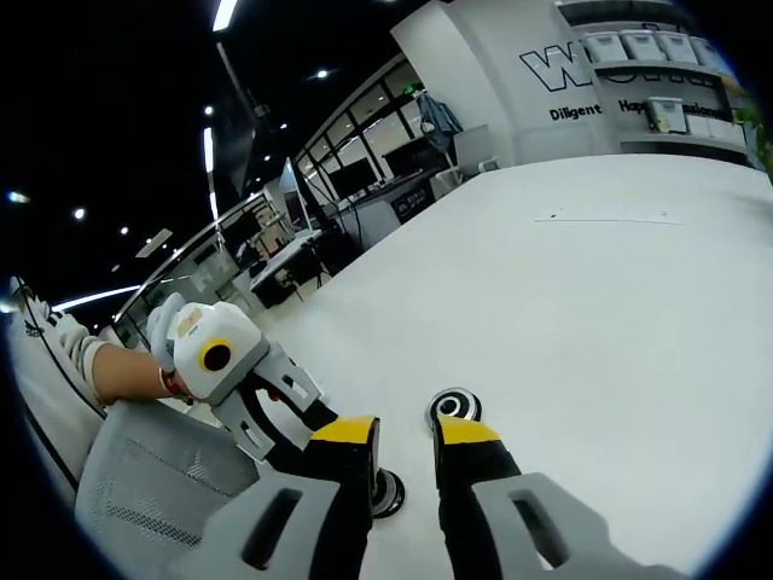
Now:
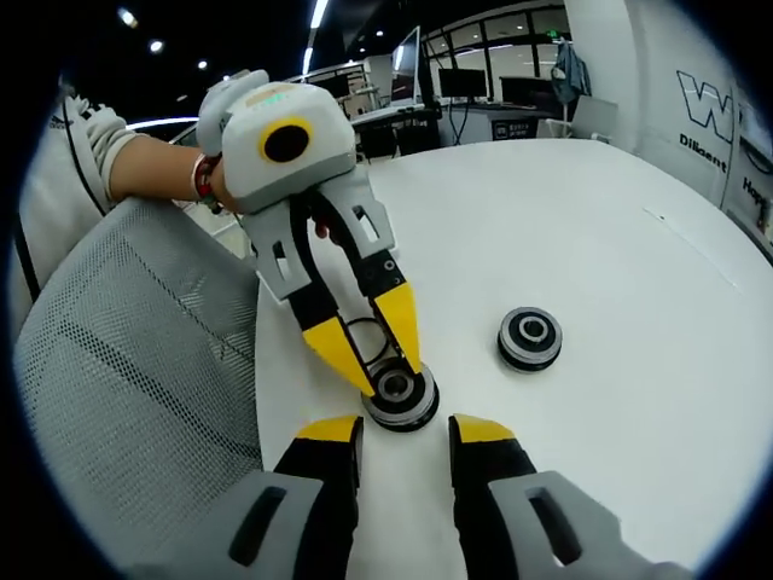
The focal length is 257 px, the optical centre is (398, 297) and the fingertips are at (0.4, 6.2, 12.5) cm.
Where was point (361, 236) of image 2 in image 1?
[296, 396]
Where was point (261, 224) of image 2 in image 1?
[225, 410]
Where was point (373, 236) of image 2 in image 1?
[304, 393]
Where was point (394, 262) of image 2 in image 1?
[325, 406]
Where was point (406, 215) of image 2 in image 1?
[336, 351]
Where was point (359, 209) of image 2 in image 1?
[286, 377]
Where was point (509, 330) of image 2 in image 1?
[431, 415]
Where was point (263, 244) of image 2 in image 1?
[233, 424]
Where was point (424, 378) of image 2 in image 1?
[384, 475]
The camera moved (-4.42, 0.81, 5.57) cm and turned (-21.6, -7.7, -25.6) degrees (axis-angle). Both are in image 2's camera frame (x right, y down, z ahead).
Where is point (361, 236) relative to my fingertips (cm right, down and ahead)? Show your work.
In image 1: (296, 396)
Lens distortion: too large to triangulate
Estimated depth ~ 13.8 cm
Right of the camera ~ -2.1 cm
Down from the camera ~ -3.4 cm
Offset = (right, down, depth) - fingertips = (-2.1, -3.4, 13.8) - (0.4, 6.2, 12.5) = (-2.5, -9.6, 1.3) cm
Would closing now pinch that exact spot? no
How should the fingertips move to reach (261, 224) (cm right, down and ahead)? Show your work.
In image 1: (225, 410)
Lens distortion: too large to triangulate
Estimated depth ~ 13.2 cm
Right of the camera ~ -8.1 cm
Down from the camera ~ -4.3 cm
Offset = (right, down, depth) - fingertips = (-8.1, -4.3, 13.2) - (0.4, 6.2, 12.5) = (-8.5, -10.5, 0.7) cm
Would closing now pinch that exact spot? no
